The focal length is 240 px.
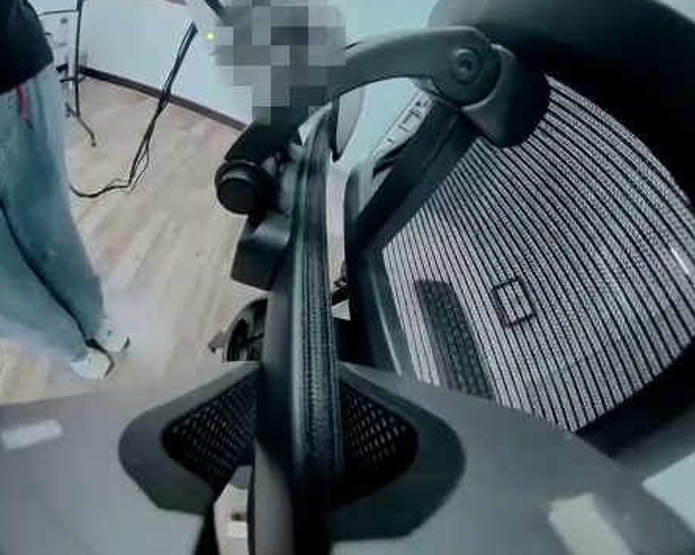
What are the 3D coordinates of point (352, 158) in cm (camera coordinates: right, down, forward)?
(8.5, -114.7, 214.4)

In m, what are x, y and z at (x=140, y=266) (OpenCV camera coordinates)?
(-0.947, -0.030, 0.832)

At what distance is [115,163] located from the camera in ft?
2.982

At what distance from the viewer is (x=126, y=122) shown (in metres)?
1.067

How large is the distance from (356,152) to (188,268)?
71.94 inches

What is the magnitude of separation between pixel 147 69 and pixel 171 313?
240.5 cm

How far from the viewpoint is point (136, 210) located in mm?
917

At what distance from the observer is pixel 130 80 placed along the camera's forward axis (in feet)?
3.933

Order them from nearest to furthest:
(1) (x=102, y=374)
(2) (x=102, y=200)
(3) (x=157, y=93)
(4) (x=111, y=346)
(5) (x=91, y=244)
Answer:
(1) (x=102, y=374), (4) (x=111, y=346), (5) (x=91, y=244), (2) (x=102, y=200), (3) (x=157, y=93)

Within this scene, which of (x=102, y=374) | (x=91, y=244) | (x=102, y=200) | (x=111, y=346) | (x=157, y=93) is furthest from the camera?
(x=157, y=93)

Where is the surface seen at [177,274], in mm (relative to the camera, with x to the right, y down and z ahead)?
(-802, 0, 944)

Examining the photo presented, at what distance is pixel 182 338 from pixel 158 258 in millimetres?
420

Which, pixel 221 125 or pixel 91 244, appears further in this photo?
pixel 221 125

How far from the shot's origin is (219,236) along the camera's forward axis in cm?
119.7

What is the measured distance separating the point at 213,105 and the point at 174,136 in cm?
62.0

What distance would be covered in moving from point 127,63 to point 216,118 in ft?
3.826

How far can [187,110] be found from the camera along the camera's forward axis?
154.6 cm

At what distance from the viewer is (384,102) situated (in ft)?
5.670

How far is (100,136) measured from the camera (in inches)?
35.06

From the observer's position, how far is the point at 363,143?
2.022m

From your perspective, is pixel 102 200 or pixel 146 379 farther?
pixel 102 200

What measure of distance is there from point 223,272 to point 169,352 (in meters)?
0.483
